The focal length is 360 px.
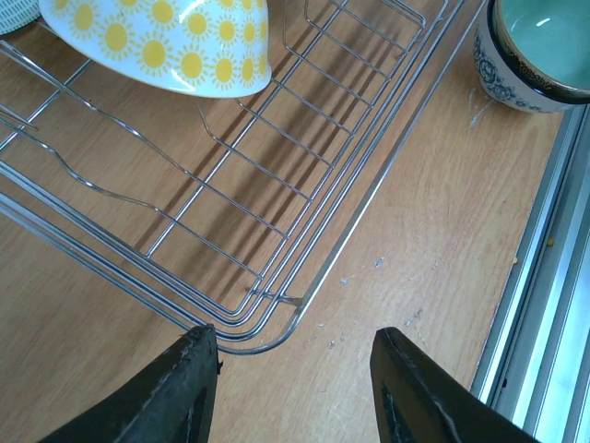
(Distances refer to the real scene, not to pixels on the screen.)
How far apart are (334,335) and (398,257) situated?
75 mm

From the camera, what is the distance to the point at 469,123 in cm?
30.9

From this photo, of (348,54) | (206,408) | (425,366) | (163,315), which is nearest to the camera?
(425,366)

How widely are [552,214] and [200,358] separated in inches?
12.93

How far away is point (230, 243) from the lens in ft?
0.810

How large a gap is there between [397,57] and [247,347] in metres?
0.266

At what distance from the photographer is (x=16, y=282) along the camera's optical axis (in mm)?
218

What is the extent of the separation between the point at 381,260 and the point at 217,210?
123 mm

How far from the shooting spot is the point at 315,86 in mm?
291

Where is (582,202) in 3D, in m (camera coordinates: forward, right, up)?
(0.308, 0.250, 0.014)

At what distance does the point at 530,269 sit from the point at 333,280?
16.4 centimetres

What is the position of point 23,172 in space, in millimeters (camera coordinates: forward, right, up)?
(235, -177, 31)

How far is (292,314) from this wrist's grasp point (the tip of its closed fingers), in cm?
14.9

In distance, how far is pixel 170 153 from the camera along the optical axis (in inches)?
10.07

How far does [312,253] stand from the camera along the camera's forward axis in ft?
0.841

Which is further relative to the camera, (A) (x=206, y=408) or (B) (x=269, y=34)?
(B) (x=269, y=34)

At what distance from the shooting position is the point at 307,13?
307mm

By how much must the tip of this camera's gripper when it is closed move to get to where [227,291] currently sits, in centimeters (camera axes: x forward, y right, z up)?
(14.3, -4.3, -1.4)

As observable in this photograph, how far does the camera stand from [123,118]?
0.840 feet

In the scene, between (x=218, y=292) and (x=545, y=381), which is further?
(x=545, y=381)

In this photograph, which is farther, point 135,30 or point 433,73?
point 433,73

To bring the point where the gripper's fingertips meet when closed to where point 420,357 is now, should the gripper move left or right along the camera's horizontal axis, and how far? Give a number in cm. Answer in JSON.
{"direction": "right", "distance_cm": 2.6}

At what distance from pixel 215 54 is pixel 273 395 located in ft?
0.651

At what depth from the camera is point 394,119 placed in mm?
296

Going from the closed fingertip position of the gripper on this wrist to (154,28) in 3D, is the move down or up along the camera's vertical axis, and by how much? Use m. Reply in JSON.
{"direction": "up", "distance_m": 0.115}

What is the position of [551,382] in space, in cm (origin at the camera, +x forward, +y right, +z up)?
(25.9, 18.8, -11.9)

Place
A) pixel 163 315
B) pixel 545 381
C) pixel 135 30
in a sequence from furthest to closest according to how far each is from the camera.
pixel 545 381 > pixel 163 315 > pixel 135 30
